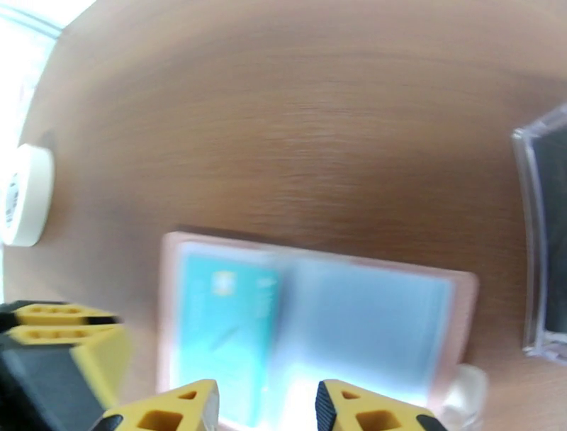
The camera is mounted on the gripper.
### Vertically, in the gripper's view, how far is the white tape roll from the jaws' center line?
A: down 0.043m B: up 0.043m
B

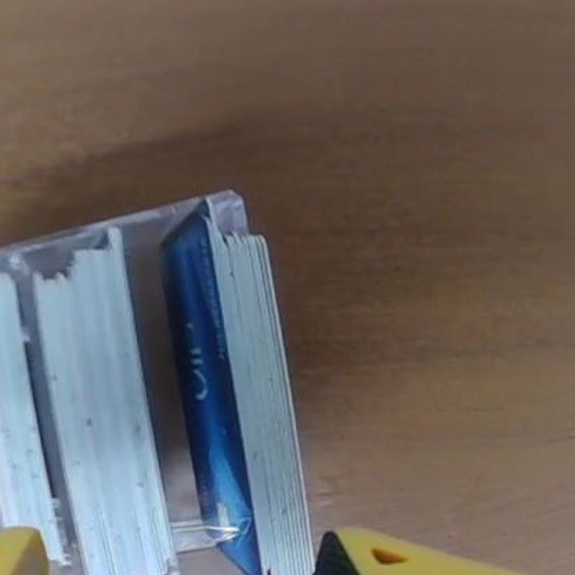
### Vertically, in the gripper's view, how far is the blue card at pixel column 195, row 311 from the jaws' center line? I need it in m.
Up 0.008m

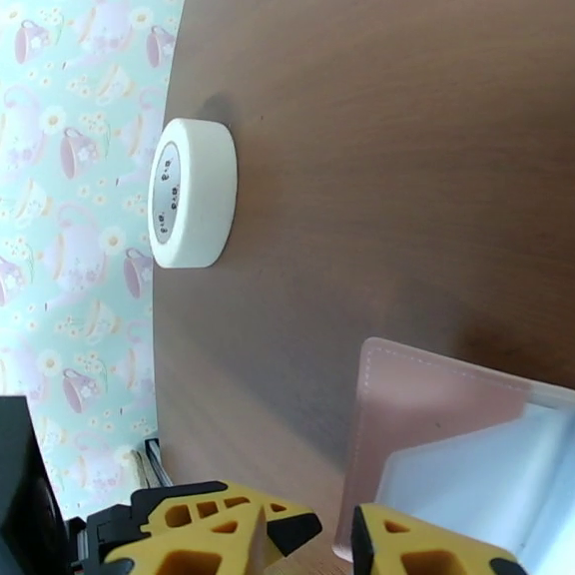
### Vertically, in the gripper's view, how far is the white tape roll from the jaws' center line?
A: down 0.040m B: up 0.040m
B

